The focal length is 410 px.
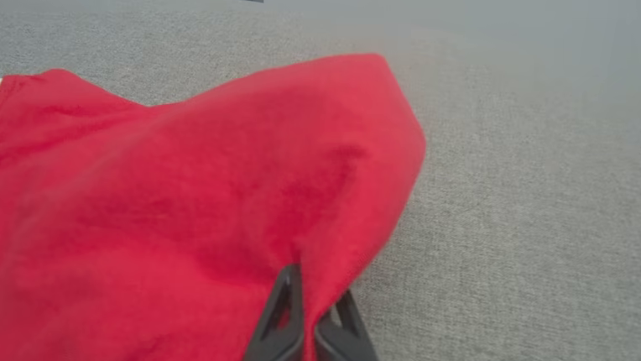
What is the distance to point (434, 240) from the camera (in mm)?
181

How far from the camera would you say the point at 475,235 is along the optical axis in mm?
186

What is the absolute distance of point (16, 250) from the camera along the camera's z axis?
0.122m

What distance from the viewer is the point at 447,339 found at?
148 mm

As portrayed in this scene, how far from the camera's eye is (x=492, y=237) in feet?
0.612

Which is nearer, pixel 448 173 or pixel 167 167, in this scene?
pixel 167 167

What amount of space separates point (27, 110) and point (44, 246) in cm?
9.5

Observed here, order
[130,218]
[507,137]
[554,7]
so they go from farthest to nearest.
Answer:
[554,7] → [507,137] → [130,218]

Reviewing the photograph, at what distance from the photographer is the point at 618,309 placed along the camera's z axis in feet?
0.546

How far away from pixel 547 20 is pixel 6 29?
628 mm

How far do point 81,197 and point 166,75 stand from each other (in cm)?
15.3

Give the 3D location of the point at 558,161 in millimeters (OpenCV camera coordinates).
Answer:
(131, -10, 236)

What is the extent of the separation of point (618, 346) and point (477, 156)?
0.365 ft

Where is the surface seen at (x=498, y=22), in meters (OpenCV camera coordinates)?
(0.251, -0.221, 0.627)

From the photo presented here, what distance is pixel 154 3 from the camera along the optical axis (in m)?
0.356

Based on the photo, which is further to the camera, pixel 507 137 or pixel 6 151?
pixel 507 137

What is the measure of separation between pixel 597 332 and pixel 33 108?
0.257 m

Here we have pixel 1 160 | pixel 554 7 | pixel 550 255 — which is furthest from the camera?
pixel 554 7

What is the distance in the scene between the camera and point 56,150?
161 mm

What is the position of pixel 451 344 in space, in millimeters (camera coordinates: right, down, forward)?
(48, 60, 147)

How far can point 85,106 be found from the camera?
0.194m

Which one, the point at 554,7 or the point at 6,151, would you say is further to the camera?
the point at 554,7
